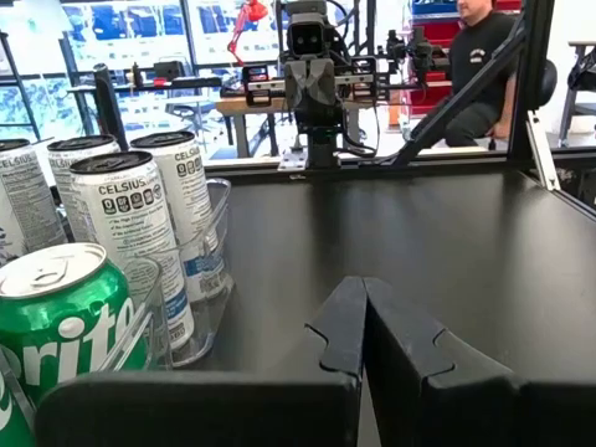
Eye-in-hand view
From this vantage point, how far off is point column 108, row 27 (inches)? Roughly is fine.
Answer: 130 inches, roughly.
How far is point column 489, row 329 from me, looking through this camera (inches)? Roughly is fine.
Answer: About 12 inches from the camera.
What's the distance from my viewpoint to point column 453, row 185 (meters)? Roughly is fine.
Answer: I'd say 0.56 meters.
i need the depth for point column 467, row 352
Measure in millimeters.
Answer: It's about 63 millimeters away.
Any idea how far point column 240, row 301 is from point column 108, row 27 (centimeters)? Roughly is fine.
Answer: approx 364 centimeters
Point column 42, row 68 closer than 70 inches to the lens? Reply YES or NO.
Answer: NO
